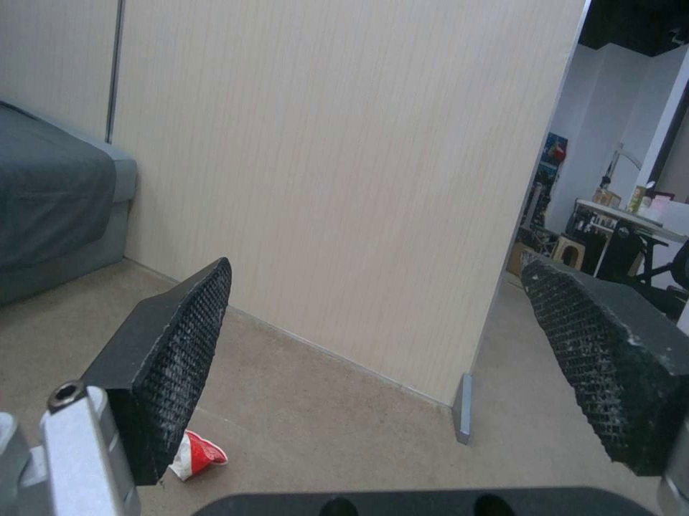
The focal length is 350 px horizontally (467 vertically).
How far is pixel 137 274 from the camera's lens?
1217mm

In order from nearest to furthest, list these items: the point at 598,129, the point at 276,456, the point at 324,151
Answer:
1. the point at 276,456
2. the point at 324,151
3. the point at 598,129

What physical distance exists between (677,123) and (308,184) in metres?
5.024

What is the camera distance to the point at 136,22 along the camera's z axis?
3.438 ft

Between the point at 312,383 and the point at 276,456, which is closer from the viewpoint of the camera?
the point at 276,456

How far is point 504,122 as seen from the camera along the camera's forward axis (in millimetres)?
902

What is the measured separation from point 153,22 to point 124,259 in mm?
622

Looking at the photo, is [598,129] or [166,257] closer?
[166,257]

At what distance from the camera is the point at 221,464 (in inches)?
27.60

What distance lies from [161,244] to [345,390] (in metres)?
0.759

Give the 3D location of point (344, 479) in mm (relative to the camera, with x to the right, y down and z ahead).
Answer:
(3, 373, 790)

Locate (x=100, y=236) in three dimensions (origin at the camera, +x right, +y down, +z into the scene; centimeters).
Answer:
(-74.2, -5.7, 106.1)

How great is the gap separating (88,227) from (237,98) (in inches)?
20.04

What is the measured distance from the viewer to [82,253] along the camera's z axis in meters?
1.047

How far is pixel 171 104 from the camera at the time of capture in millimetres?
1097

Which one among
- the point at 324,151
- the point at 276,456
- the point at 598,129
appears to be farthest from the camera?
the point at 598,129

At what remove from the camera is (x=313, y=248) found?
1133 millimetres

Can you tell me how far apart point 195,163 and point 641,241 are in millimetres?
2554

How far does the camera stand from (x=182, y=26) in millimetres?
1020

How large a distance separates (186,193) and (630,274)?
259.1cm

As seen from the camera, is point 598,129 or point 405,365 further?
point 598,129

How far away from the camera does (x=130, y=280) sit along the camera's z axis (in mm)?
1165

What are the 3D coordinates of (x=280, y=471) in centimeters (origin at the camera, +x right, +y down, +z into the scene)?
(-13.4, 33.8, 74.3)
